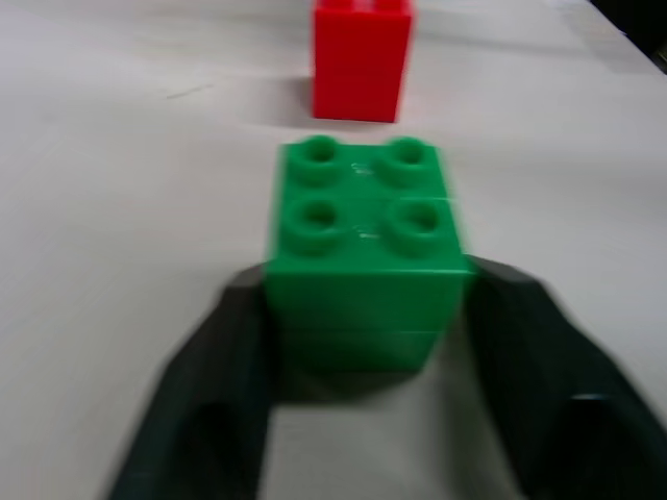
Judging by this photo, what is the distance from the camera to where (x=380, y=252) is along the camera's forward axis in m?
0.07

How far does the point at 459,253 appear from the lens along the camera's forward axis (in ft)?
0.24

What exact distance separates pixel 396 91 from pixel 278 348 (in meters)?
0.10

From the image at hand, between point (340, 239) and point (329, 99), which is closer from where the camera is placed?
point (340, 239)

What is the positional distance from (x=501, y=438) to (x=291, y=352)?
4.4cm

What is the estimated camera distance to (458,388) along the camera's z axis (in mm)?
86

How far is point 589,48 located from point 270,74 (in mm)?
156

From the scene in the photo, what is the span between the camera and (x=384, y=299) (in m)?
0.07

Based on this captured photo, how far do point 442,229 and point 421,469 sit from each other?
45 millimetres

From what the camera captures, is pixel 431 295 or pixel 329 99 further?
pixel 329 99

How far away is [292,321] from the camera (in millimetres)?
79

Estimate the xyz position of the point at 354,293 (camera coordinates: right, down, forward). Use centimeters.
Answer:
(0.4, 0.7, 7.2)

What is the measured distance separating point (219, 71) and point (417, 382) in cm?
14.8

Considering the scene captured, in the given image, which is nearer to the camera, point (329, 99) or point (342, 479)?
point (342, 479)

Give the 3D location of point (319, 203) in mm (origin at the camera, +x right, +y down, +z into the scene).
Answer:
(-3, -9, 76)

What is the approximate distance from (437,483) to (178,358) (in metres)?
0.05

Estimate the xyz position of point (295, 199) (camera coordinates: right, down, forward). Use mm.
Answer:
(-7, -10, 80)

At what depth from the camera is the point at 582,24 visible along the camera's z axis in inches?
8.45

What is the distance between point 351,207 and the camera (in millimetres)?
79

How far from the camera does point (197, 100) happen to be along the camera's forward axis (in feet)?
0.51

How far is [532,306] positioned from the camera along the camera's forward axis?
0.248ft
